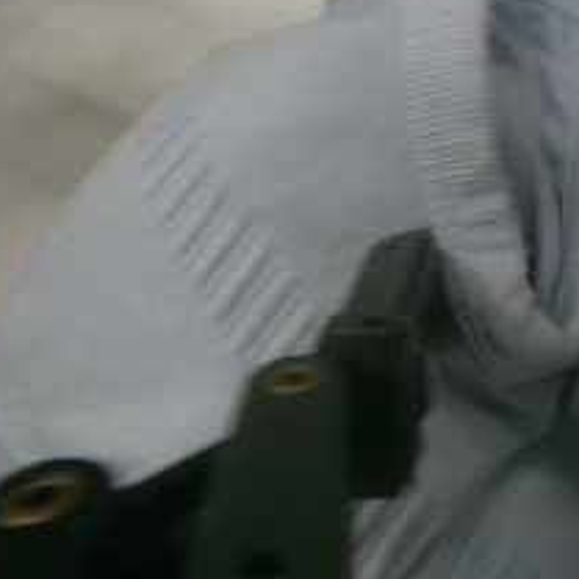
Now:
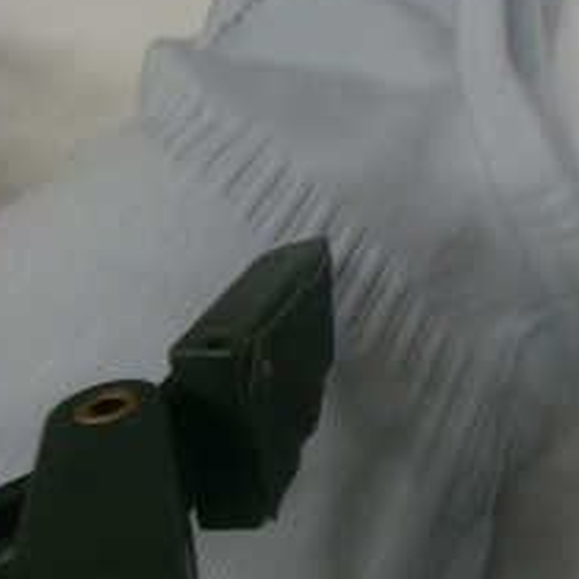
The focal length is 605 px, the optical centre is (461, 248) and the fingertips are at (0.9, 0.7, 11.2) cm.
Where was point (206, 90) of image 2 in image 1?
[487, 70]
